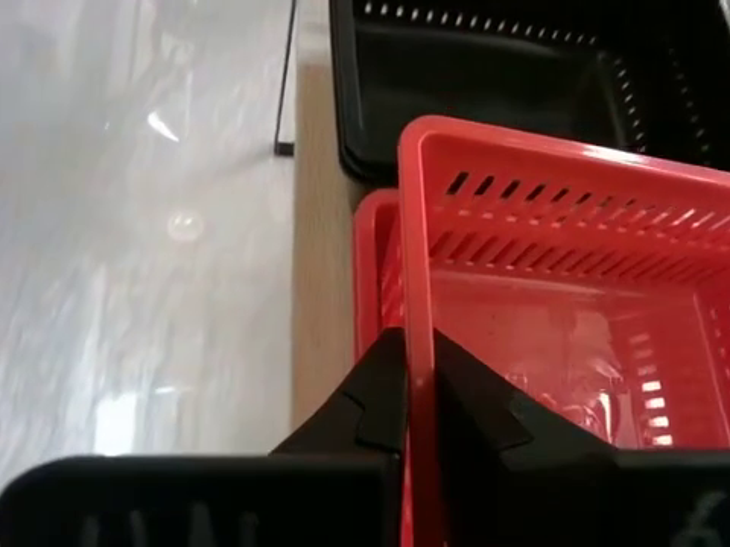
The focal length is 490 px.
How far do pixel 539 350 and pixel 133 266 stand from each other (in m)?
0.261

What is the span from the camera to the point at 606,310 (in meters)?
0.175

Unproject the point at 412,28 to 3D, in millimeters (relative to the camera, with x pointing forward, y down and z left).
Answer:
(220, -109, -21)

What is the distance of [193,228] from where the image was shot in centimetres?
33.8

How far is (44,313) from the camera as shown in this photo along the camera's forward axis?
300mm

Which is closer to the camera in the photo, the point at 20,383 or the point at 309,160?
the point at 309,160

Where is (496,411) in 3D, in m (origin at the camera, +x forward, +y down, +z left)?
(0.067, 0.019, -0.018)

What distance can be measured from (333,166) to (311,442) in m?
0.162

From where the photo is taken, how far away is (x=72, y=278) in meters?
0.310

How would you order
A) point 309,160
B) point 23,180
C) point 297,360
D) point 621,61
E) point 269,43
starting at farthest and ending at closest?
point 269,43
point 23,180
point 621,61
point 309,160
point 297,360

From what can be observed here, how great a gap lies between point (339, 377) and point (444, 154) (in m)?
0.096

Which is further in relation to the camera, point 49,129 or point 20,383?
point 49,129

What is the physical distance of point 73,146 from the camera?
33.8 centimetres

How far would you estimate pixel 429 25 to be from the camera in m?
0.221

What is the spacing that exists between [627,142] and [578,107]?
28mm

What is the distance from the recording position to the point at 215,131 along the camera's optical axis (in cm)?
36.6

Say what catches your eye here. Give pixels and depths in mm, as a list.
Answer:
- red basket (606, 304): 175 mm

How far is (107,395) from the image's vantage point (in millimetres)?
293
